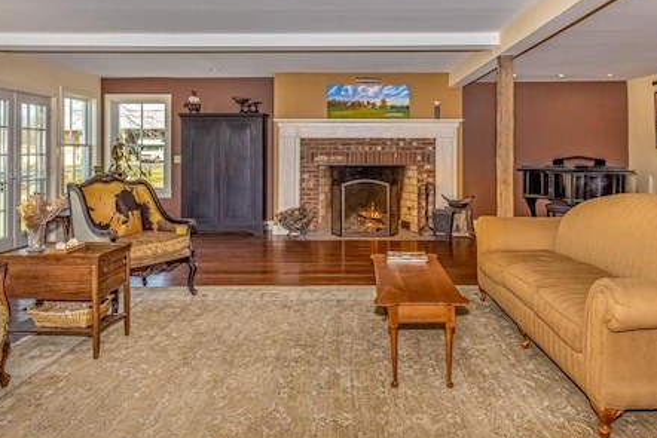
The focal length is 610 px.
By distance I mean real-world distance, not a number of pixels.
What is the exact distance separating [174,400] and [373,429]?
965 mm

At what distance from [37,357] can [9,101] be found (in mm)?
5025

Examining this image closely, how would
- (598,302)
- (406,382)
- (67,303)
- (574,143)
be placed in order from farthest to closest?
(574,143) → (67,303) → (406,382) → (598,302)

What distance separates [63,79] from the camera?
8.51 m

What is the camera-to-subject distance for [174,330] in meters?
4.05

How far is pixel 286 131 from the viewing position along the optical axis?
9351 mm

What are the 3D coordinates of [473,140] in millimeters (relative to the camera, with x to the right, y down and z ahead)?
(2283, -1251, 9996)

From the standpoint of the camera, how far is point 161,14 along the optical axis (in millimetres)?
5414

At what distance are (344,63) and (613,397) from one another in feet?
21.7

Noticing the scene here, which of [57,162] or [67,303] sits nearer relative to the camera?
[67,303]

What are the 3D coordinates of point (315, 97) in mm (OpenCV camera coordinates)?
(-206, -1867, 9428)

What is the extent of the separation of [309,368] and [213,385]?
0.56m

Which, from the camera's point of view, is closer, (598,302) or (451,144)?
(598,302)

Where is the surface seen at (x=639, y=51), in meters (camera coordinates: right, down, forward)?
(3.65, -1.98, 7.59)

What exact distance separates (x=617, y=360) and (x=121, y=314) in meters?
2.98

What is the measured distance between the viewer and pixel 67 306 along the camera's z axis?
392 cm

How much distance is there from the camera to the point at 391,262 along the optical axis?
167 inches

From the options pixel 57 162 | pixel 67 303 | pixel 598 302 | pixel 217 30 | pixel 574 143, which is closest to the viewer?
pixel 598 302

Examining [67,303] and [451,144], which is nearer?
[67,303]

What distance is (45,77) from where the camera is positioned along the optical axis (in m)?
8.00

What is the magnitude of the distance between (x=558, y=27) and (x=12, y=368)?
15.9 feet

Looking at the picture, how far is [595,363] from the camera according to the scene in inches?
105

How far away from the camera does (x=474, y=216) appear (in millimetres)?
10154
